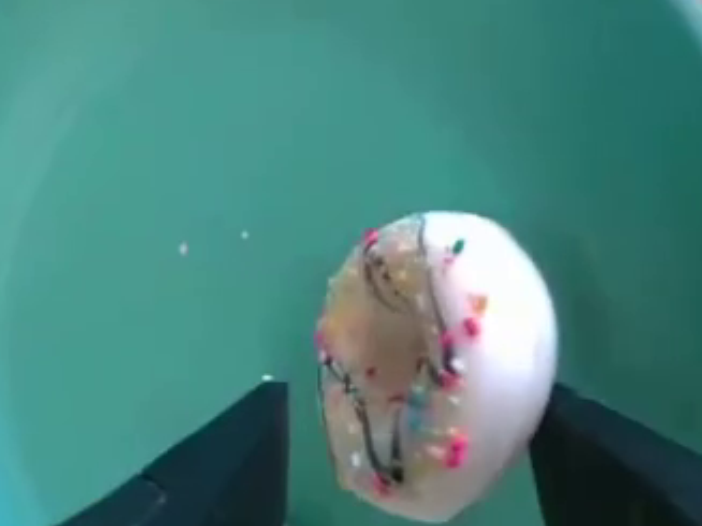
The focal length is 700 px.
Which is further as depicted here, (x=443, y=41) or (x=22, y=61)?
(x=22, y=61)

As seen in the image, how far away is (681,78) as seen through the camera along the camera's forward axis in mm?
105

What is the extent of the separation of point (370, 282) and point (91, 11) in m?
0.108

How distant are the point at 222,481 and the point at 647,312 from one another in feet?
0.250

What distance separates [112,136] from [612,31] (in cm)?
11.5

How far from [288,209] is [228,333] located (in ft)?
0.100

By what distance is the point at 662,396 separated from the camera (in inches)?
4.31

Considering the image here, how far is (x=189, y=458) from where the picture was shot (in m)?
0.077

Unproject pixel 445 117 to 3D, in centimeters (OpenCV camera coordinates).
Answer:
(1.8, -2.8, 13.9)

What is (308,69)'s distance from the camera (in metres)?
0.152

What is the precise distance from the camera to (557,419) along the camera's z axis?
93 mm

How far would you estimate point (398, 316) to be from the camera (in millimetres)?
97

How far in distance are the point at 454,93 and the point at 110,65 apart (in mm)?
84

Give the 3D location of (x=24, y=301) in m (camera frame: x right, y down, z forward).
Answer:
(-0.082, 0.010, 0.176)

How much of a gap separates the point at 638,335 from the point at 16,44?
0.152 meters

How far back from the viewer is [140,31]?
165 mm

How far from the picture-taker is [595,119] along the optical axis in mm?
119

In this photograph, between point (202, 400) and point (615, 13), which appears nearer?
point (615, 13)

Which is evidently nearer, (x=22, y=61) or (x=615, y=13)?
(x=615, y=13)

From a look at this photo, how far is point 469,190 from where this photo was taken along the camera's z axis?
0.135m

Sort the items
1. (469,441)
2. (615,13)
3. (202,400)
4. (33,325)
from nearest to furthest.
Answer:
(469,441) < (615,13) < (202,400) < (33,325)

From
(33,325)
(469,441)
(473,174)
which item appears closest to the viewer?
(469,441)

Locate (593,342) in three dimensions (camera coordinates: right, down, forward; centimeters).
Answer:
(4.2, 1.4, 12.1)
